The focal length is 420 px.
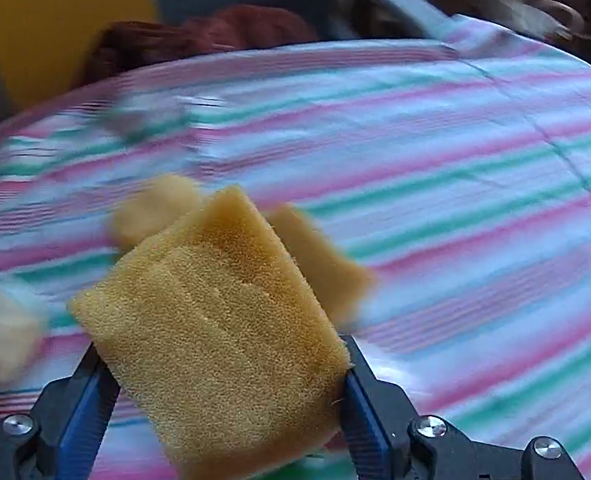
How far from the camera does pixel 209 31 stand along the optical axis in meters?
0.52

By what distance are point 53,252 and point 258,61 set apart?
0.29 meters

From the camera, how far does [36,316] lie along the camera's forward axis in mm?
233

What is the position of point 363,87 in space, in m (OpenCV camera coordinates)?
(0.075, -0.157, 0.418)

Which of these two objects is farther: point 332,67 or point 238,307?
point 332,67

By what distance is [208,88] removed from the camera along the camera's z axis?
41.1 cm

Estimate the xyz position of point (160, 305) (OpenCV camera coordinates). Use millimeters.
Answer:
(-31, 16, 94)

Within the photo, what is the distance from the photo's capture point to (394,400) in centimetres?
8.8

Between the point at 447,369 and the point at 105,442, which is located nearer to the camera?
the point at 105,442

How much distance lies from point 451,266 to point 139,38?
53.6 cm

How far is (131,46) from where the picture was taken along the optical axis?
1.794 ft

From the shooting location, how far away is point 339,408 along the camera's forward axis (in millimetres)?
101

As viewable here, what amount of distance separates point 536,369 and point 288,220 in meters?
0.19

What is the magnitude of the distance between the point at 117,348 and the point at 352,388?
0.06 m

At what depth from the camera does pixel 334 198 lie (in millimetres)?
329

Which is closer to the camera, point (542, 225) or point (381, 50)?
point (542, 225)

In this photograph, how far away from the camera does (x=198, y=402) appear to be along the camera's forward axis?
9.0cm

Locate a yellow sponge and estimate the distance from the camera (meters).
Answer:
(217, 340), 0.095 meters
